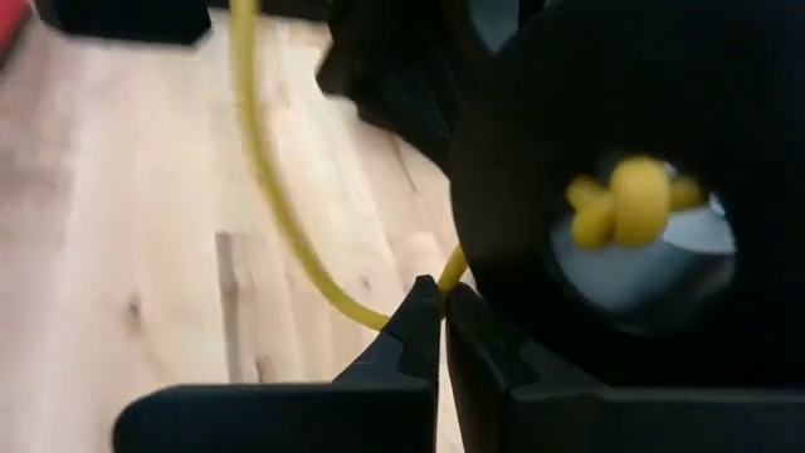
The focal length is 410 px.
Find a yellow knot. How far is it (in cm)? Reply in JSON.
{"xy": [624, 212], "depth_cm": 6.5}
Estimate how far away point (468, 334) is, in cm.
7.8
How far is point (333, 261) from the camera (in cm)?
30.6
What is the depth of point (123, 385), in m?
0.22
